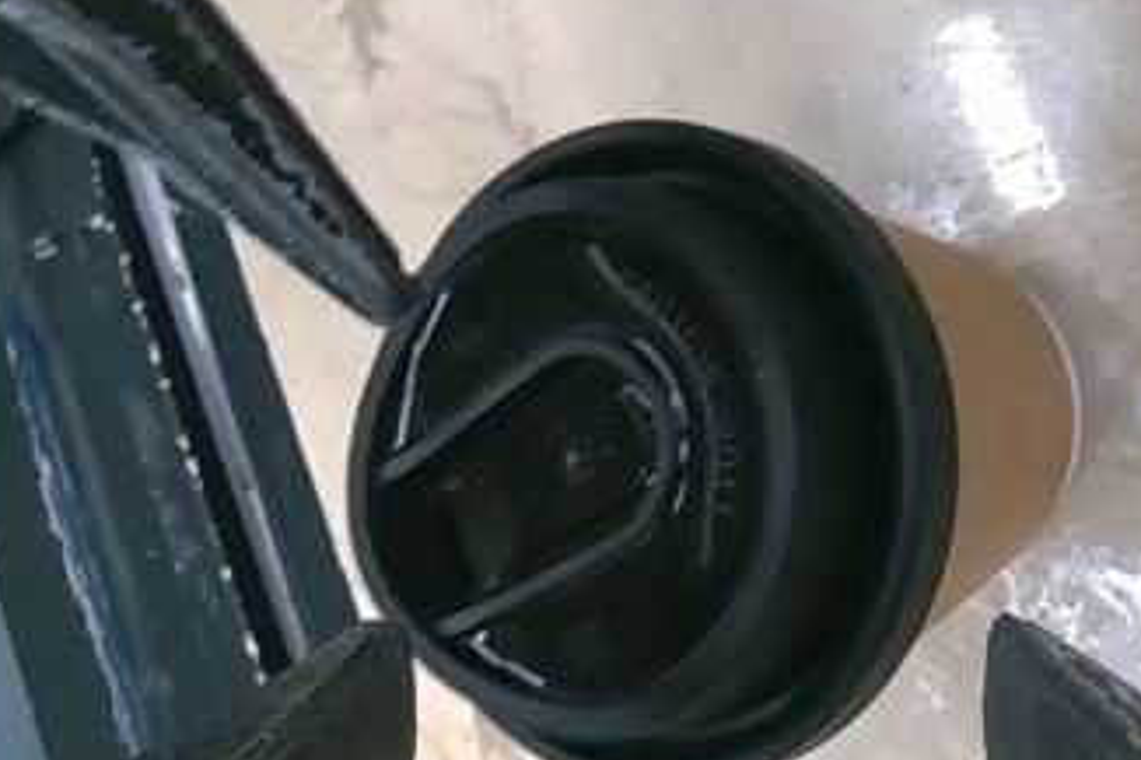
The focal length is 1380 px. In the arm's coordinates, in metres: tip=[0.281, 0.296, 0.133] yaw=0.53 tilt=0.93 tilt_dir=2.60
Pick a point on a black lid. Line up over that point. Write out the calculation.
Black lid: at (621, 446)
Going straight down, the gripper lands at: (750, 630)
Offset right in the image: about -0.021 m
Offset up in the image: about 0.020 m
Image right, in the arm's axes = (cos(yaw), sin(yaw)) = (cos(0.53), sin(0.53)) = (0.863, 0.506)
Image up, in the arm's axes = (-sin(yaw), cos(yaw)) = (-0.506, 0.863)
Move = offset right * image right + offset up * image up = -0.021 * (0.863, 0.506) + 0.020 * (-0.506, 0.863) = (-0.028, 0.007) m
New position = tip + move = (0.281, 0.296) + (-0.028, 0.007) = (0.253, 0.303) m
Length of the move = sqrt((-0.028)^2 + 0.007^2) = 0.029 m
Lined up to begin with (within 0.02 m)? 0.029 >= 0.02, so no
